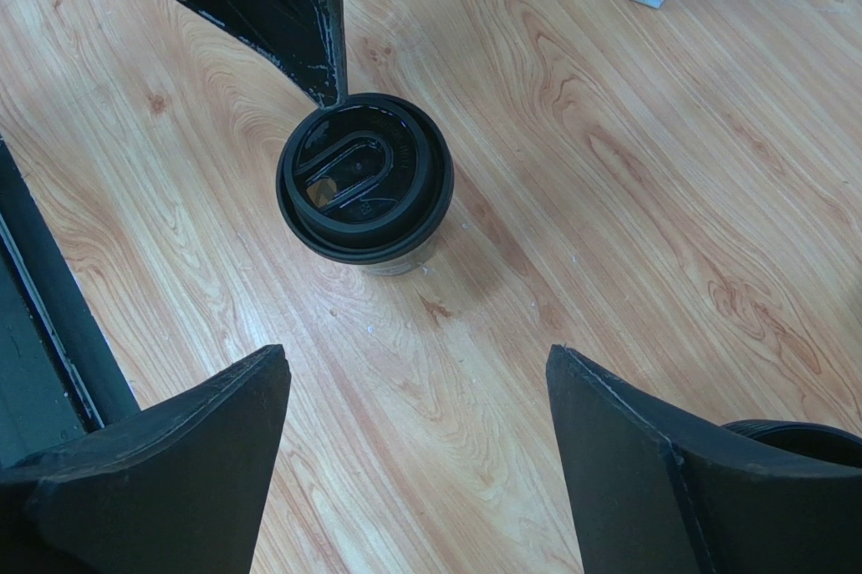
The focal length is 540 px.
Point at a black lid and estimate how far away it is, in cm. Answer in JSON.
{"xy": [363, 174], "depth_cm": 26.0}
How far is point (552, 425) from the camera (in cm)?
33.6
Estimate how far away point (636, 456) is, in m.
0.088
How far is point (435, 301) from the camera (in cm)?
35.7
